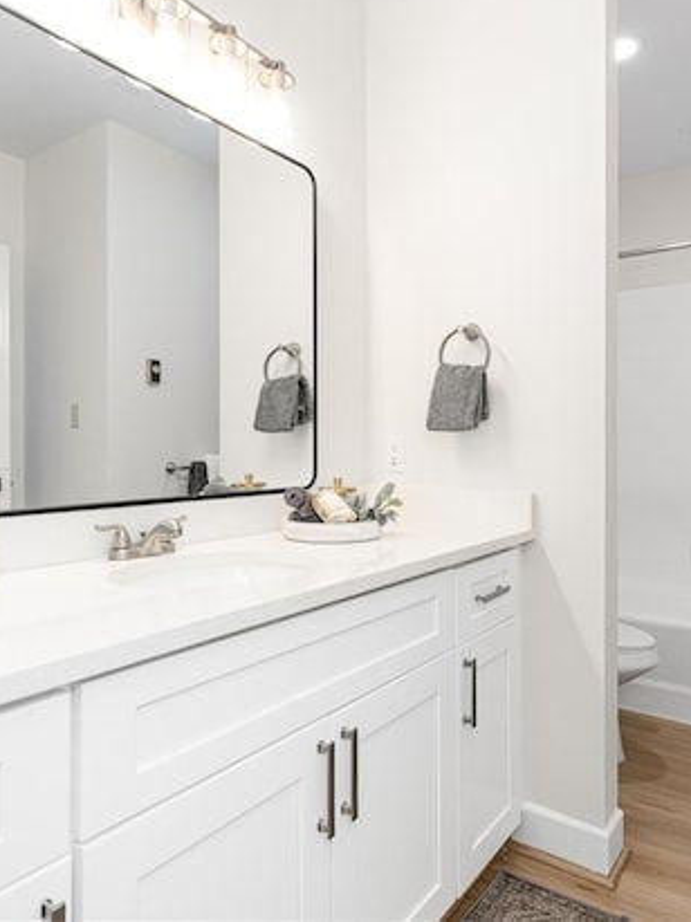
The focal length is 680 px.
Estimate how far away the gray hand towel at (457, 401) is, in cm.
190.9
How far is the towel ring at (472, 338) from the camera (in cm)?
196.6
